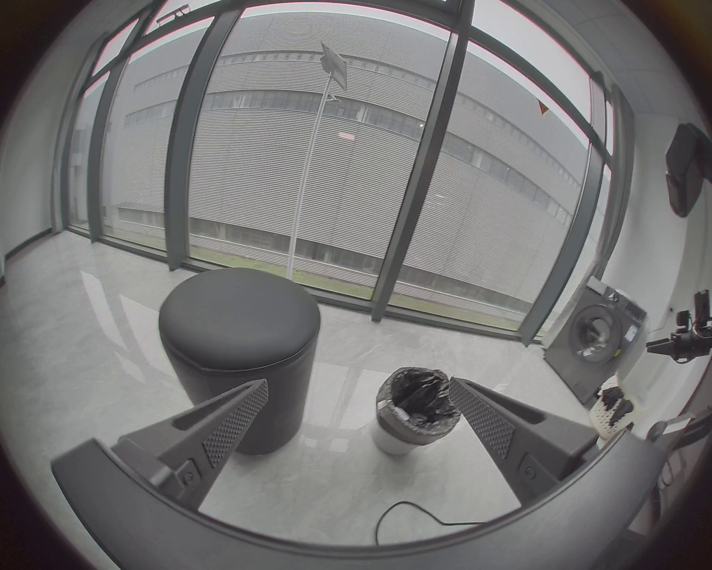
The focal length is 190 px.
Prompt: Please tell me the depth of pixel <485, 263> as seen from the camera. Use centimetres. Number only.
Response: 118

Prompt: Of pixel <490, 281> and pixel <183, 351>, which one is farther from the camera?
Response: pixel <490, 281>

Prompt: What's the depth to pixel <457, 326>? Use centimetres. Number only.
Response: 132

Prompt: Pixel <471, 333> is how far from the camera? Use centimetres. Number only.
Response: 135

